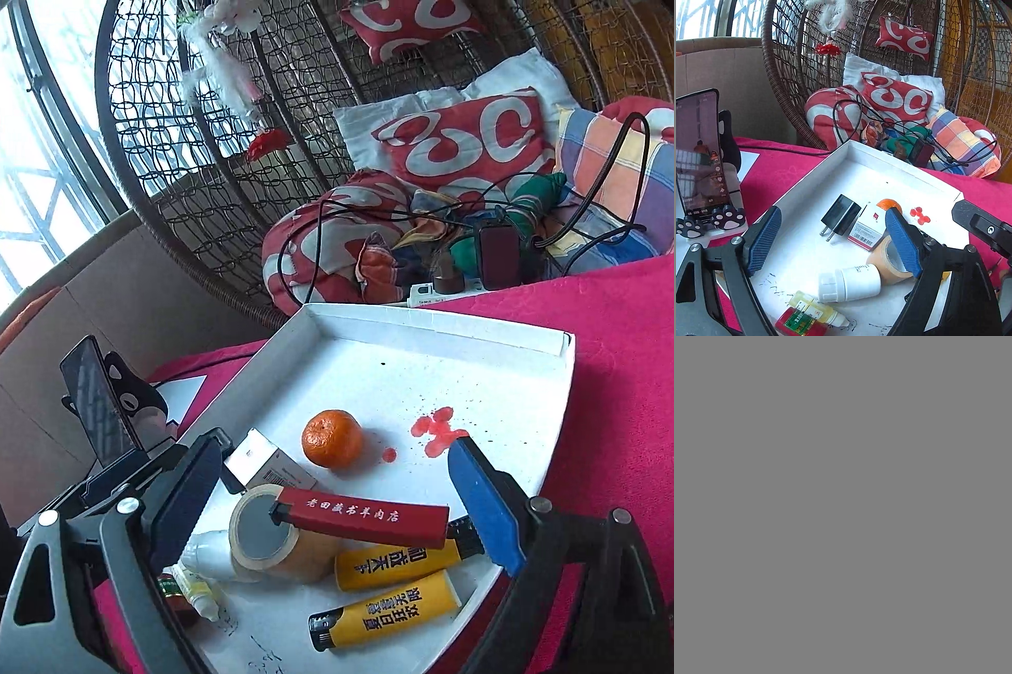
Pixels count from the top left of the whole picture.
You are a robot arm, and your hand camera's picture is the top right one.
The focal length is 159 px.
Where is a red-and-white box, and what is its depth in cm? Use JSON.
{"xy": [865, 230], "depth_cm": 15.4}
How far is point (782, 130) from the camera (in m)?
0.778
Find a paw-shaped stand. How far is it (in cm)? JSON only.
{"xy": [730, 218], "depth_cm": 14.7}
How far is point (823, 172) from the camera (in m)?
0.248
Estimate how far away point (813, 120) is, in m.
0.350
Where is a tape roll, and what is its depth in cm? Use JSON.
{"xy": [886, 261], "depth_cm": 12.3}
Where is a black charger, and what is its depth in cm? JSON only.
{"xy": [840, 218], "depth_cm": 17.8}
